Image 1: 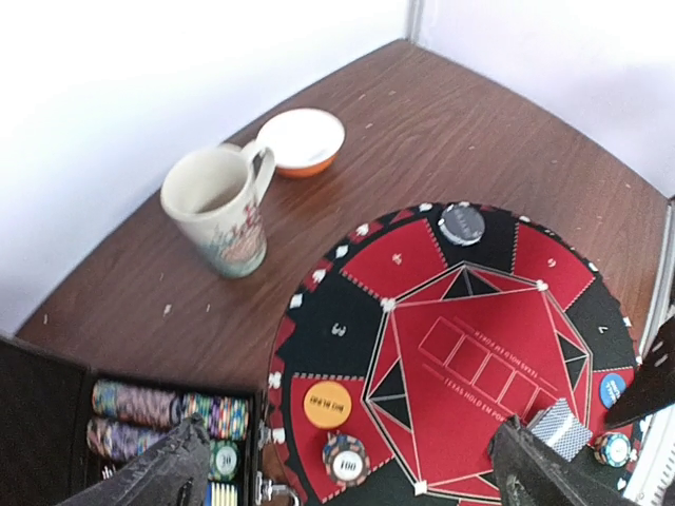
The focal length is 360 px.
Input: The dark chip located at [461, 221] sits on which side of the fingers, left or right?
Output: Right.
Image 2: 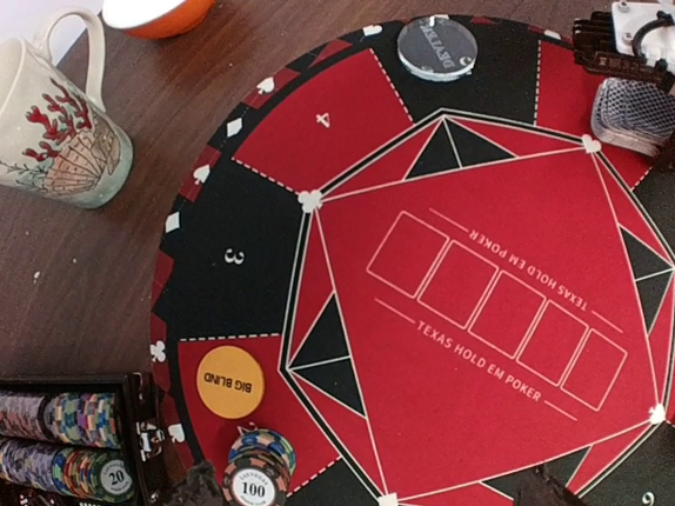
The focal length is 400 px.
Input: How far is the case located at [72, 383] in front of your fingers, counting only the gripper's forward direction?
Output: About 11 cm.
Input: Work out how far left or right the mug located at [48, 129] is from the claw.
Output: Left by 20 cm.
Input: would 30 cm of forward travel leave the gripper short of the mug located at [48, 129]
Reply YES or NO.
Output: NO.
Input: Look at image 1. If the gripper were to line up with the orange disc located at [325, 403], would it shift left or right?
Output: Left.
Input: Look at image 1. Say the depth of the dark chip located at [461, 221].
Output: About 45 cm.
